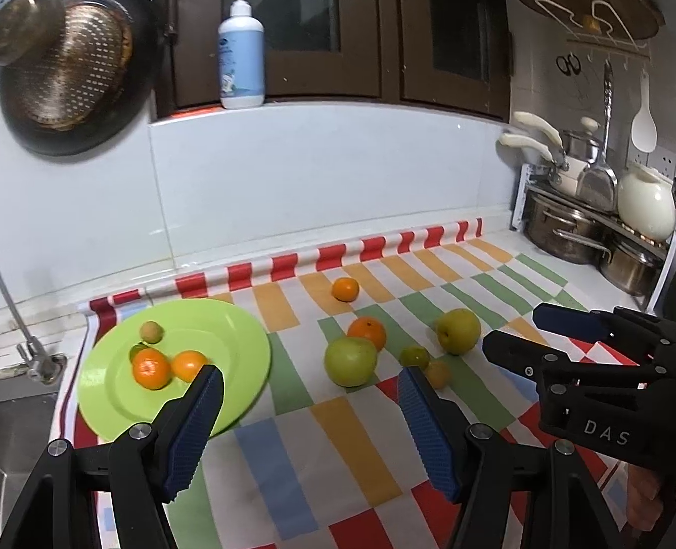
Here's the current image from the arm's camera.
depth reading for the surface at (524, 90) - 56.2 centimeters.
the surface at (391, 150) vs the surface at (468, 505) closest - The surface at (468, 505).
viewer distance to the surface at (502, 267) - 50.2 centimeters.
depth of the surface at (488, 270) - 49.4 centimeters.
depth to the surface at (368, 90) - 46.8 centimeters.
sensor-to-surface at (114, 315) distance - 35.5 centimeters.
